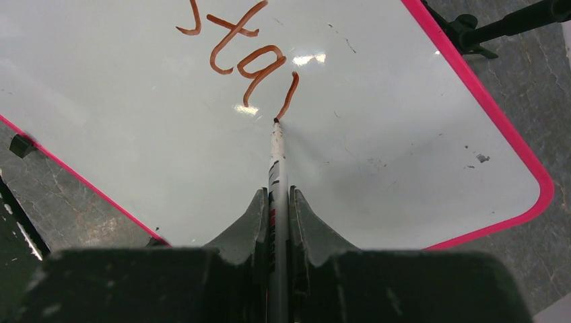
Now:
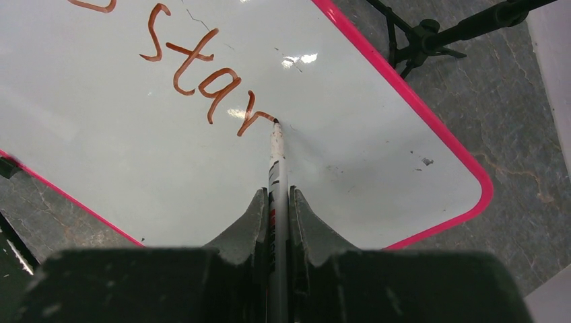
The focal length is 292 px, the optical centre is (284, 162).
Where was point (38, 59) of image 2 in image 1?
[65, 29]
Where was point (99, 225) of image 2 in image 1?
[113, 211]
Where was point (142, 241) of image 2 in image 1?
[156, 230]
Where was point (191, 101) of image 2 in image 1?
[227, 81]
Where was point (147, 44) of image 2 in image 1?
[185, 15]
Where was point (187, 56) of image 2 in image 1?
[229, 31]
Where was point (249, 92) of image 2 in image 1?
[293, 73]
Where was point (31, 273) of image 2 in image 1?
[40, 259]
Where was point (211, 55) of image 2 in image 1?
[256, 30]
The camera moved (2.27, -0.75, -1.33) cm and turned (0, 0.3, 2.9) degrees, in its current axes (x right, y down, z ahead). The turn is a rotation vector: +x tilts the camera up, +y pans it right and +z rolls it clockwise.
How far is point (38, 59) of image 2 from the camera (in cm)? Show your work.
Match in image 1: (65, 29)
Lens distortion: small
Without the rotation = (65, 29) rotated by (0, -0.3, -2.9) degrees = (56, 40)
Disparity in y = 40 − 59 = -19 px
Pixels from centre = 40 − 162 = -122 px
Depth = (focal length × move down − pixels from centre × move ahead) / disparity = (292 × (-0.75) − (-122) × (-1.33)) / (-19) = (-219 − 162.26) / (-19) = -381.26 / (-19) = 20.1 cm
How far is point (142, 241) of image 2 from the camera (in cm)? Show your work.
Match in image 1: (156, 230)
Lens distortion: small
Without the rotation = (156, 230) rotated by (0, -0.3, -2.9) degrees = (158, 237)
Disparity in x = 158 − 142 = 16 px
Pixels from centre = 158 − 284 = -126 px
Depth = (focal length × move right − pixels from centre × move ahead) / disparity = (292 × 2.27 − (-126) × (-1.33)) / 16 = (662.84 − 167.58) / 16 = 495.26 / 16 = 31.0 cm
